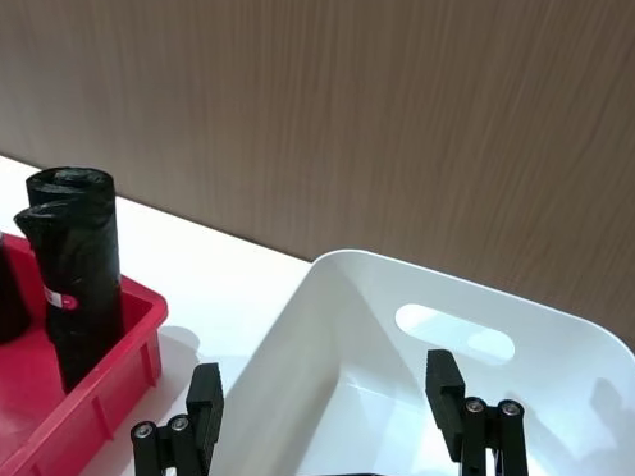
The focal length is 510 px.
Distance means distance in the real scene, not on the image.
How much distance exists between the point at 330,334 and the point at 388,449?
87 mm

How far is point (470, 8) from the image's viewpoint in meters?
0.316

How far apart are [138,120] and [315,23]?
0.713 ft

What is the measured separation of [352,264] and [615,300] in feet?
0.718

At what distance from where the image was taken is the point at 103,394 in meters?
0.312

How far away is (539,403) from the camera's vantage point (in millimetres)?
337

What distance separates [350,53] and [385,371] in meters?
0.238

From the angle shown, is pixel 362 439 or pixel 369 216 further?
pixel 369 216

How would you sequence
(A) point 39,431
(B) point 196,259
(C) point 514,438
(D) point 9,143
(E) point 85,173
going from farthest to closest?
(D) point 9,143 > (B) point 196,259 > (E) point 85,173 > (A) point 39,431 > (C) point 514,438

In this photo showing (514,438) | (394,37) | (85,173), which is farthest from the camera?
(394,37)

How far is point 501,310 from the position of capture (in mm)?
321

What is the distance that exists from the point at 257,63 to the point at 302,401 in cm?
26.1

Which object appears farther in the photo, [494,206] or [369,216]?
[369,216]

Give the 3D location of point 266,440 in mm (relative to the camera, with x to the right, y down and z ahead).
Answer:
(-31, 124, 313)

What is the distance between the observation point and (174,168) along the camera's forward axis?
503 mm

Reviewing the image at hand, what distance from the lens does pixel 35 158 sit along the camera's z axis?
58.3cm

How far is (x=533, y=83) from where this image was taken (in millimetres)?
327

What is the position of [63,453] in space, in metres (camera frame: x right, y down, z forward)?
(-0.147, 0.125, 0.293)

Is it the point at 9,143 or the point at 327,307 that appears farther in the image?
the point at 9,143

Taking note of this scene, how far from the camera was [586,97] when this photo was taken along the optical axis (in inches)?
12.57

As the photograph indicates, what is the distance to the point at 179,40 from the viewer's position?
41.6 cm

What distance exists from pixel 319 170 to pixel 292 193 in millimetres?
41

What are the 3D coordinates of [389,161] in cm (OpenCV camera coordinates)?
(5.8, -6.1, 40.4)
